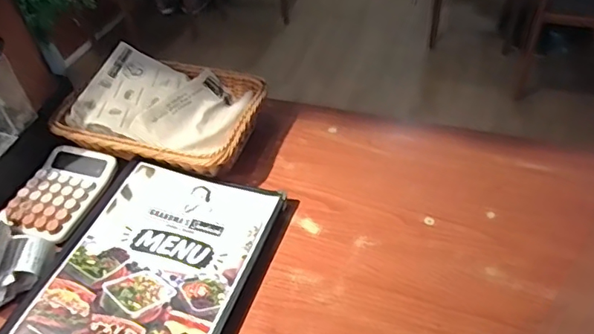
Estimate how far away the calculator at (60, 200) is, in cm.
72.4
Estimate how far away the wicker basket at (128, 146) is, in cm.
77.6
